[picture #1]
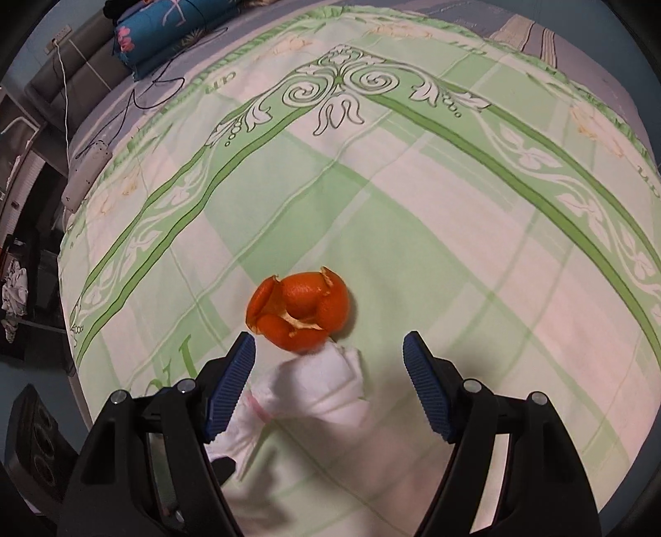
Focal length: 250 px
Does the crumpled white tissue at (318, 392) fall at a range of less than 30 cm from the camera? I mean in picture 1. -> Yes
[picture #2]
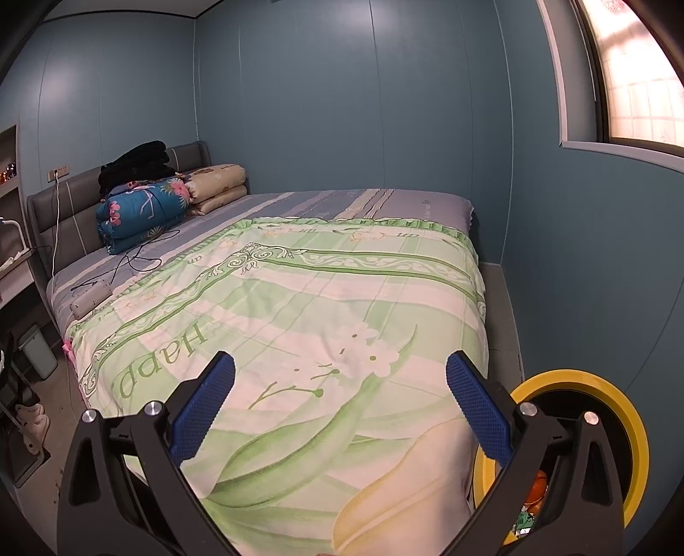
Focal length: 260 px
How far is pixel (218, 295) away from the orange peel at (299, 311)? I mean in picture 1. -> My estimate is 8.7 cm.
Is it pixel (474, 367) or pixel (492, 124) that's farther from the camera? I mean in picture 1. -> Pixel (492, 124) lies farther out.
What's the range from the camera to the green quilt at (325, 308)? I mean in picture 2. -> About 50.1 cm from the camera.
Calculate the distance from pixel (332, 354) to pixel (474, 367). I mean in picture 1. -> Approximately 9.6 cm.
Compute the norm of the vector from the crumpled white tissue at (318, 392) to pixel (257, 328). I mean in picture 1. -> I'd say 5.6 cm.
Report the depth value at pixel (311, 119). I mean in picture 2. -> Its depth is about 165.4 cm.
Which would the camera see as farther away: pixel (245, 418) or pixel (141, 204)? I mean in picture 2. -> Pixel (141, 204) is deeper.
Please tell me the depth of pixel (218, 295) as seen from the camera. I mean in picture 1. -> 19.5 cm.
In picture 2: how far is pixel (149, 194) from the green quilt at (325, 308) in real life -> approx 144.1 cm
